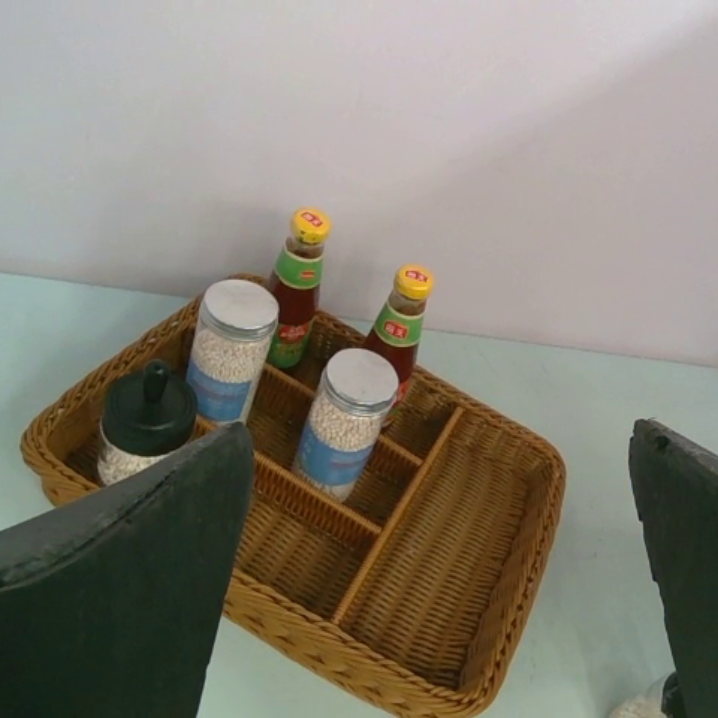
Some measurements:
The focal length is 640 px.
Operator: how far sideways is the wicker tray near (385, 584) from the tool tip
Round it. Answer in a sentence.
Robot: For the fingers to line up with the wicker tray near (385, 584), the hand should shift 5 centimetres left.
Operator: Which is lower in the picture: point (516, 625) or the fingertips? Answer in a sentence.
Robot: Point (516, 625) is lower in the picture.
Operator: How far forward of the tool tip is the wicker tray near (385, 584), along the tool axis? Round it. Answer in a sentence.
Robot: The approach depth from the fingertips to the wicker tray near (385, 584) is about 12 centimetres.
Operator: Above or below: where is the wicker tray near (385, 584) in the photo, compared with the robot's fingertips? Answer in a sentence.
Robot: The wicker tray near (385, 584) appears below the robot's fingertips in the photo.
